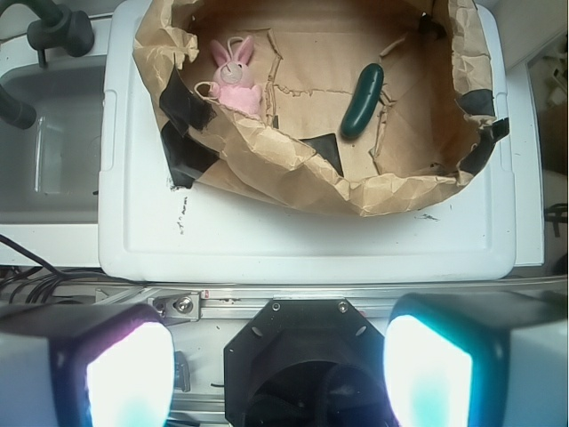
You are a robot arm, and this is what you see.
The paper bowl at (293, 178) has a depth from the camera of 188 millimeters.
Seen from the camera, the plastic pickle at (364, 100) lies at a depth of 268 millimeters.
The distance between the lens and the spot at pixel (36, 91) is 308 millimeters.
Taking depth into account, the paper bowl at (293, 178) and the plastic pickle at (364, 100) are 137 millimeters apart.
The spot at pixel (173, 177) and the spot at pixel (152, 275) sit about 98 millimeters from each other.
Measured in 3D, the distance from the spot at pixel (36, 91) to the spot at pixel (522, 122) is 538 millimeters.
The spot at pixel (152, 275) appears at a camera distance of 285 millimeters.
